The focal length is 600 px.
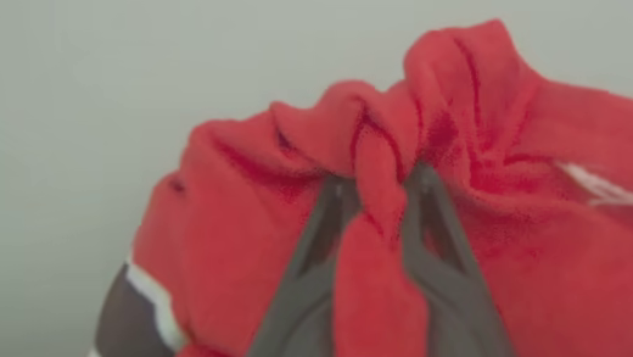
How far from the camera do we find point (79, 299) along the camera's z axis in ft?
1.897

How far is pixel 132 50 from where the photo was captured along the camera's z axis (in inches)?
18.65

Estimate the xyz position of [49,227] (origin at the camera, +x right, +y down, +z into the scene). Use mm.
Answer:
(-221, 39, 539)

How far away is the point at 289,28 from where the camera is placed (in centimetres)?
48.0

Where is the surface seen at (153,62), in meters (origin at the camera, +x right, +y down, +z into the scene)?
(-0.124, -0.090, 0.480)

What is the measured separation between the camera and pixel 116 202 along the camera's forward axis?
535mm

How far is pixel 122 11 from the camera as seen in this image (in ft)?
1.507

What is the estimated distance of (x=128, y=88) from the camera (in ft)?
1.601

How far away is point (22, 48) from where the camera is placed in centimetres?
46.4

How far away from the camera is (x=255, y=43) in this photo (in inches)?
18.96

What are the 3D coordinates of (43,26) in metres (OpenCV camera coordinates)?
(-0.197, -0.111, 0.458)

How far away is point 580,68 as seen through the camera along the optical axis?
53.0 centimetres
